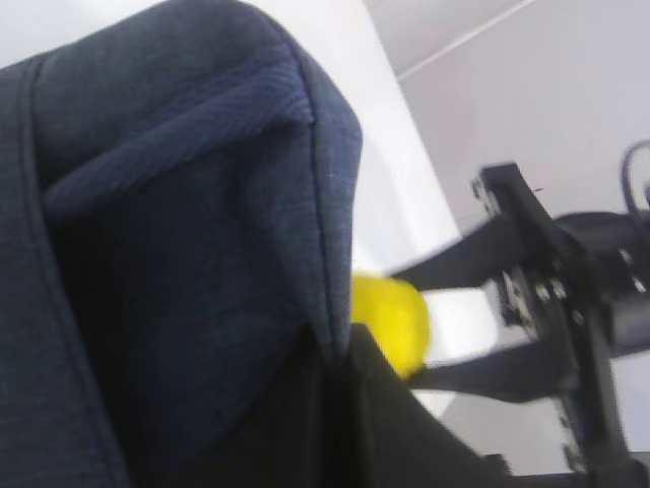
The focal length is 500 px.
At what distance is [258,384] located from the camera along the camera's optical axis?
0.11 metres

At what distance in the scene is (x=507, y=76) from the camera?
109.7 centimetres

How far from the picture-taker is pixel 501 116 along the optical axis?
1124mm

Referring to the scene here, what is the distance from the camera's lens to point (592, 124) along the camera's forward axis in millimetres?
1013

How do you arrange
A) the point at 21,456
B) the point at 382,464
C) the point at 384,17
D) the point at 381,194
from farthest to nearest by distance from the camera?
the point at 384,17 > the point at 381,194 > the point at 21,456 > the point at 382,464

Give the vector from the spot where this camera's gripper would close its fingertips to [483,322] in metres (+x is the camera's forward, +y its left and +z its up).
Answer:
(0.635, -0.237, -0.111)

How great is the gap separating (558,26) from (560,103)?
14.9 centimetres

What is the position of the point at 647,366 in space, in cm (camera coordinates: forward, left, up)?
(96.4, -61.7, -26.5)

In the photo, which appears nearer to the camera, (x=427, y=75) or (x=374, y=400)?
(x=374, y=400)

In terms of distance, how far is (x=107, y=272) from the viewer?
112mm

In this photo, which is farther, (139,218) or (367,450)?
(139,218)

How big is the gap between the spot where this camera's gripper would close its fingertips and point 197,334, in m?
0.03

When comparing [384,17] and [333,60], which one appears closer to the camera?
[333,60]

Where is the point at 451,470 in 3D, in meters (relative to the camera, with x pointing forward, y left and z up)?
(0.064, -0.016, -0.031)

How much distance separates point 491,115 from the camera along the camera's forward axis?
1136mm

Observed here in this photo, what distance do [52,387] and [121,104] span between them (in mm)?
60

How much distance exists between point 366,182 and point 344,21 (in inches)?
10.23

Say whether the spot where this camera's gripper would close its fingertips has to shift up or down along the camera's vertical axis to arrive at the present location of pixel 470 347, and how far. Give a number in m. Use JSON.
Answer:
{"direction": "down", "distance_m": 0.134}

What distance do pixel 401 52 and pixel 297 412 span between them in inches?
44.20

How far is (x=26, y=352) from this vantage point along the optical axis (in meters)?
0.10

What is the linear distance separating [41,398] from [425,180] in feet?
2.21

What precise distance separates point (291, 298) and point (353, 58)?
0.64 metres

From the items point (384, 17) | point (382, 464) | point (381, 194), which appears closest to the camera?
point (382, 464)

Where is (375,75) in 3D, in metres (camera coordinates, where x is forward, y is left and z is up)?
(0.725, -0.073, 0.220)

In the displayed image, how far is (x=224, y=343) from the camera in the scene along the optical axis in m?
0.11

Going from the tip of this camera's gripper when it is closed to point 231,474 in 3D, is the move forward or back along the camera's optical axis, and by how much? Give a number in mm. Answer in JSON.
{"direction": "back", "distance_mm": 58}

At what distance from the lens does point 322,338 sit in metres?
0.10
